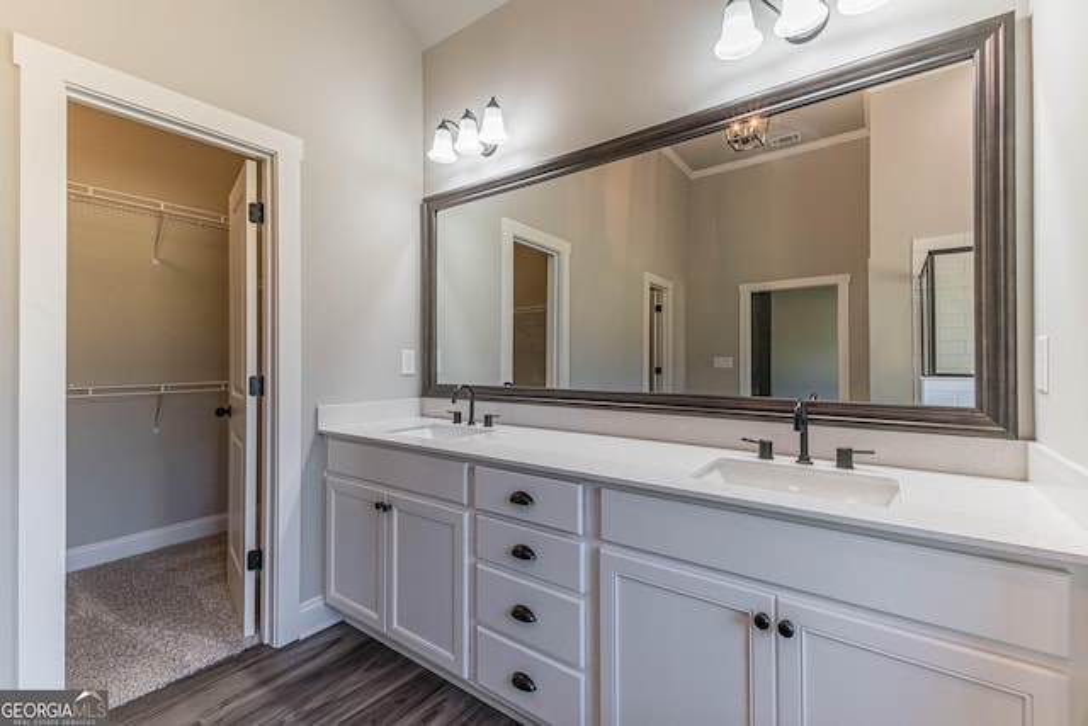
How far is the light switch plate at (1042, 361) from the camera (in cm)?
113.9
